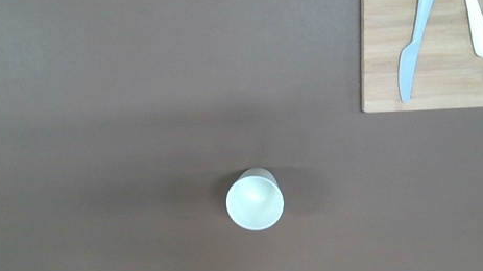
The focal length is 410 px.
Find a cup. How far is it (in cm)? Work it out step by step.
Position in the image: (255, 198)
Endpoints: (236, 181), (276, 221)
Apparent span = √((276 − 236)² + (221 − 181)²) = 57 px
Actual span ≈ 7.9 cm
Distance = focal length × actual span ÷ apparent span = 410 × 7.9 ÷ 57 = 56.8 cm
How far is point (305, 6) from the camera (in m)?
0.550
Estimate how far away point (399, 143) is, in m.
0.590
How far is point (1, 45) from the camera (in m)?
0.581
